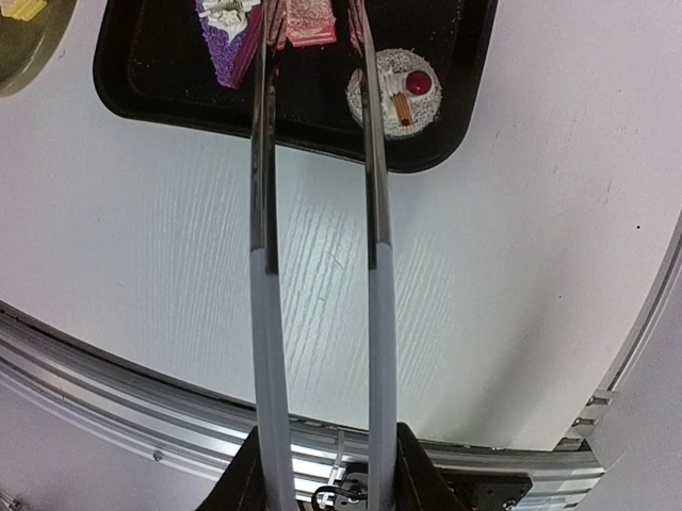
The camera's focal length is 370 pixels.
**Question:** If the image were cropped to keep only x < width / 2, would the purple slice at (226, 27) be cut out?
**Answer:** no

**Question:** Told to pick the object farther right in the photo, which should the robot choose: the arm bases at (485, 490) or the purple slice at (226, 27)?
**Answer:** the arm bases

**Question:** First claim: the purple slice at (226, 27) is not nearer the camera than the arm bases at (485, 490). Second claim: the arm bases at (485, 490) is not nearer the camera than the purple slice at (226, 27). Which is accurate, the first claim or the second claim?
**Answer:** the second claim

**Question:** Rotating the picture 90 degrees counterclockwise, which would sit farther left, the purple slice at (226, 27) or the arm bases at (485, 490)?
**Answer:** the purple slice

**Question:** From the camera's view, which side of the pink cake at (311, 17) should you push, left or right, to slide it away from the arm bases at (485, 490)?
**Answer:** right

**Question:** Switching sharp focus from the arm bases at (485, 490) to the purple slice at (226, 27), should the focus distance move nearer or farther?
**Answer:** nearer

